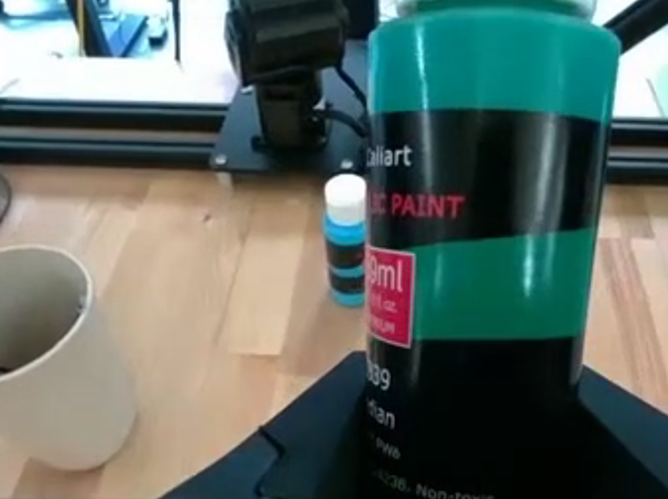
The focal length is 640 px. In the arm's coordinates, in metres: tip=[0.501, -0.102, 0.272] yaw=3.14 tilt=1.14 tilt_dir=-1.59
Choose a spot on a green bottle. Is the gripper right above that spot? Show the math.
Green bottle: at (482, 282)
Spot straight below the gripper: (451, 379)
Offset right in the picture ~ 0.000 m
Offset up in the picture ~ -0.012 m, after correcting for the viewing angle (in raw pixels, the point is above the landing spot)
Picture right, in the arm's axes = (cos(yaw), sin(yaw)) = (cos(3.14), sin(3.14)) = (-1.000, 0.002)
Picture up, in the arm's axes = (-sin(yaw), cos(yaw)) = (-0.002, -1.000)
Move = offset right * picture right + offset up * picture up = 0.000 * (-1.000, 0.002) + (-0.012) * (-0.002, -1.000) = (0.000, 0.012) m
Target = tip + move = (0.501, -0.102) + (0.000, 0.012) = (0.501, -0.090) m
Length of the move = sqrt(0.000**2 + 0.012**2) = 0.012 m
Lined up (within 0.02 m)? 0.012 < 0.02, so yes
